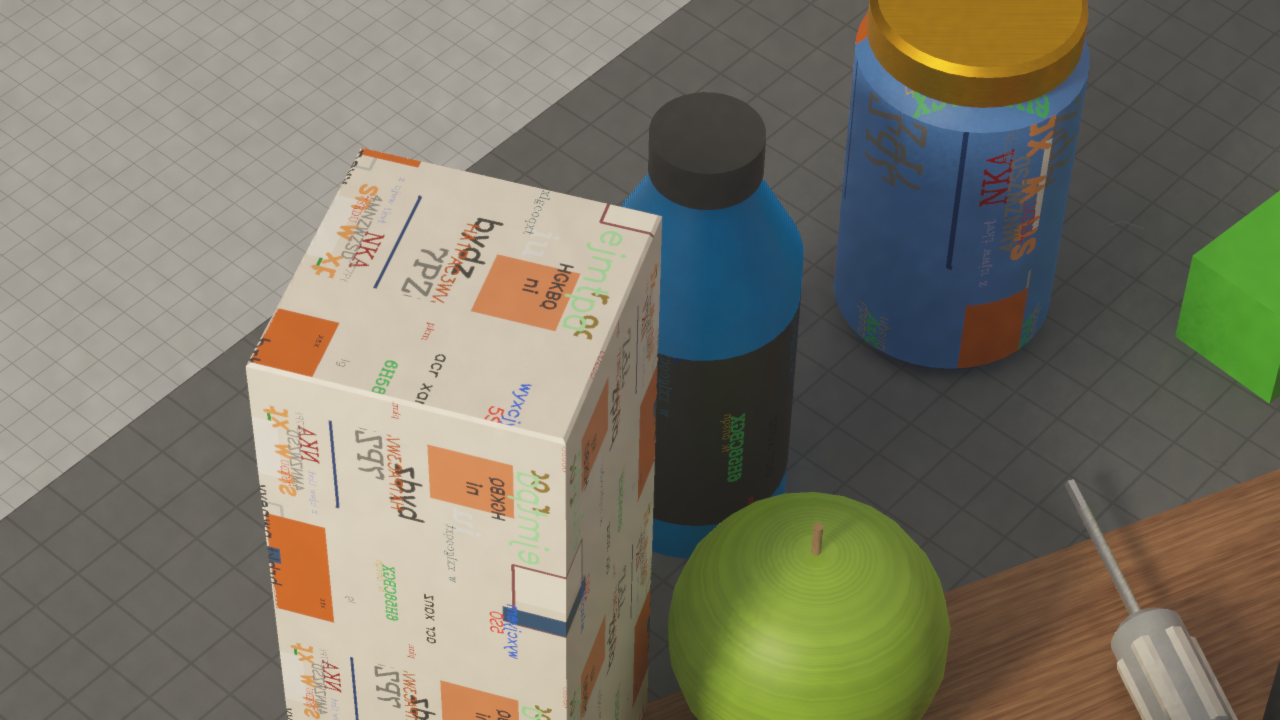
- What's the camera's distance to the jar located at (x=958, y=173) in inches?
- It's 33.5 in away.
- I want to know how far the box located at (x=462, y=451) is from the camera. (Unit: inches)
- 25.9 in.
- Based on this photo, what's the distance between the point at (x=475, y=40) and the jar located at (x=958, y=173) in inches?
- About 46.4 in, straight-line.
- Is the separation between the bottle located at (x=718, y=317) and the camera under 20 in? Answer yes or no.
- no
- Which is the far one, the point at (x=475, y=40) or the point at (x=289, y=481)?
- The point at (x=475, y=40), it's more distant.
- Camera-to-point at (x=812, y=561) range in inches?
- 30.7 in.
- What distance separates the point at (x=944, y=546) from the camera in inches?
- The depth is 34.4 in.
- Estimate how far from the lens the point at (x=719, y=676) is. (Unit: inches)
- Roughly 30.8 in.
